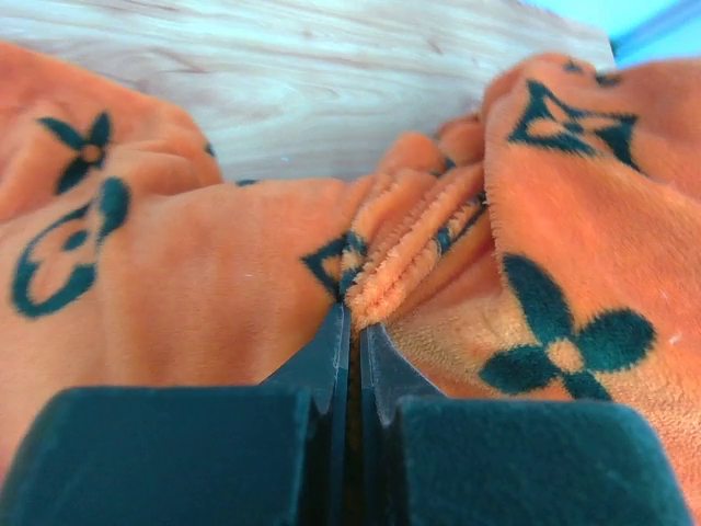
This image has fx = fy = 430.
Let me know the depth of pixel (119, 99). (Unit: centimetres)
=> 20.9 cm
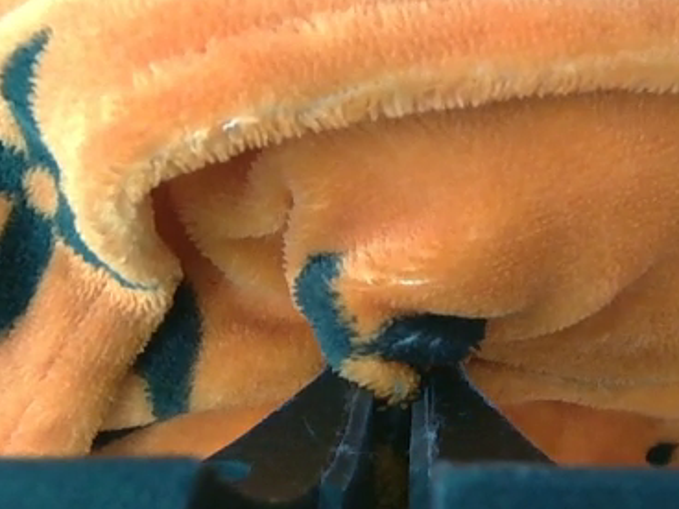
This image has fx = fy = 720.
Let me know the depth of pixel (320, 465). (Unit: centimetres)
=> 7.7 cm
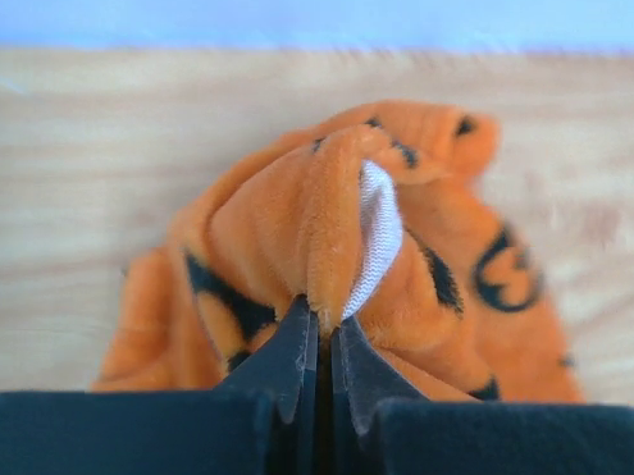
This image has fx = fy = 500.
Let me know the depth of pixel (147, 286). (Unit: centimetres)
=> 22.1 cm
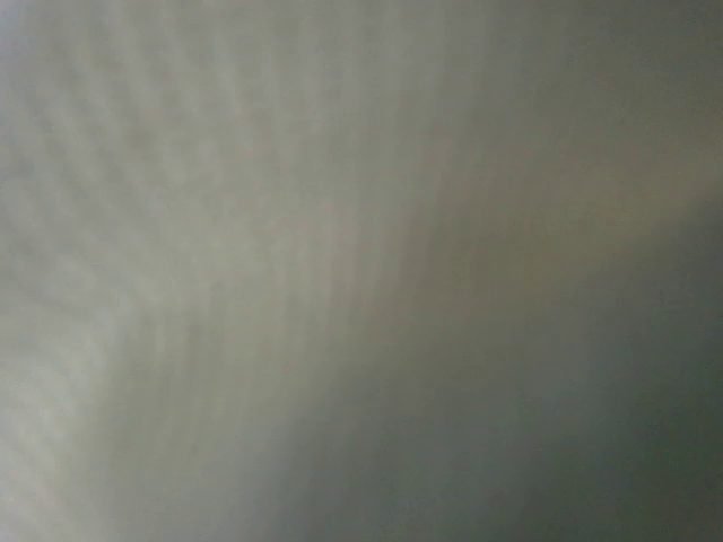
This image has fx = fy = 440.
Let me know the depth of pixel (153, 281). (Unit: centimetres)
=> 1.8 cm
